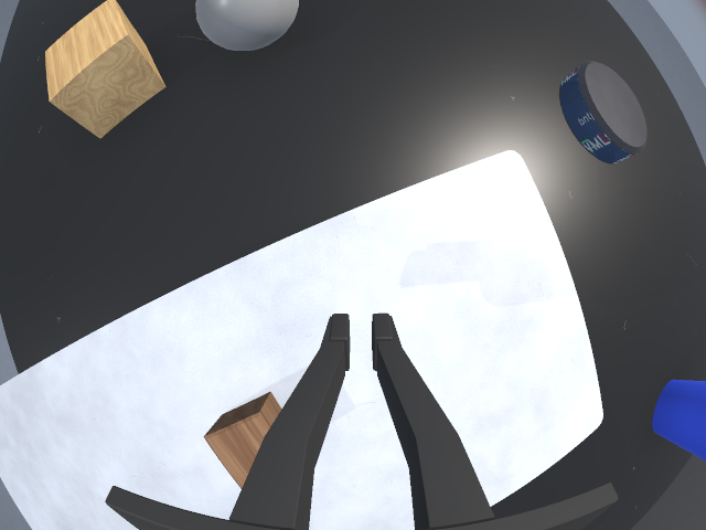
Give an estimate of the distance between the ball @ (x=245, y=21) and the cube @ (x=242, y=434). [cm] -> Straight line: 21.5 centimeters.
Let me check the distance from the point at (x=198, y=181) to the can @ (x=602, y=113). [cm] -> Best guess: 27.9 centimeters.
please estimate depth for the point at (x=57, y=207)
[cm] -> That's 16.0 centimeters.
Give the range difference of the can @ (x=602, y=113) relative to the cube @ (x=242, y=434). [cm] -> Roughly 3.4 centimeters.
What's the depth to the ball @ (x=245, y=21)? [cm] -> 13.5 centimeters from the camera.
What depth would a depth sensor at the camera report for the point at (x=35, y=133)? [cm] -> Close to 16.0 centimeters.
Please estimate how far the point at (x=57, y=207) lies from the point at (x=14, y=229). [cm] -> Roughly 6.2 centimeters.
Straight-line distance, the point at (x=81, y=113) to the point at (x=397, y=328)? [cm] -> Somewhere around 24.0 centimeters.
